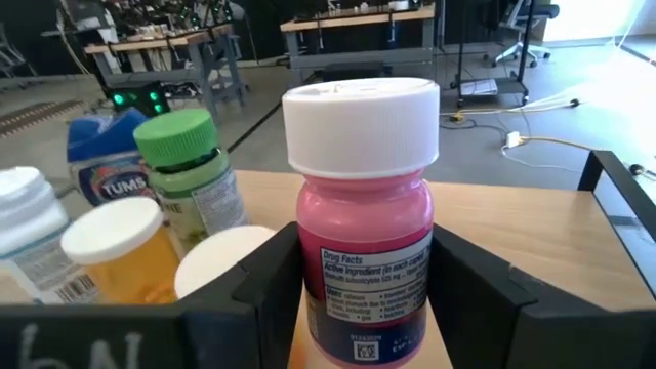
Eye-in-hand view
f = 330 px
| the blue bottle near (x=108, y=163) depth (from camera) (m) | 0.2 |
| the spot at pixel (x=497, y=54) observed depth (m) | 3.5 |
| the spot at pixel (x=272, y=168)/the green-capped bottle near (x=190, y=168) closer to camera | green-capped bottle near (x=190, y=168) |
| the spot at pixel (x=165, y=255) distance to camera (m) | 0.2 |
